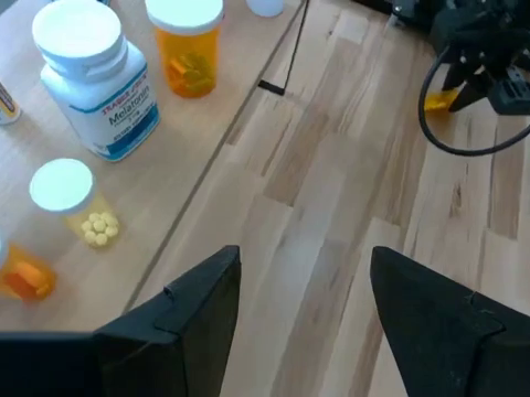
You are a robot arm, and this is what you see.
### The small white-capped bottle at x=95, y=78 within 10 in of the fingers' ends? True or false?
True.

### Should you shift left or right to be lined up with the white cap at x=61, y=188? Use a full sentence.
Horizontally, the white cap at x=61, y=188 is offset from the gripper to the left.

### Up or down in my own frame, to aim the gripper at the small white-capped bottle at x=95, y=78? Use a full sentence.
In the tool frame, pointing straight at the small white-capped bottle at x=95, y=78 requires the gripper to move up.

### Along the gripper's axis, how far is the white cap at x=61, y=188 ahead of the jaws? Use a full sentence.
In the gripper's forward direction, the gap from the tips to the white cap at x=61, y=188 measures 5.6 cm.

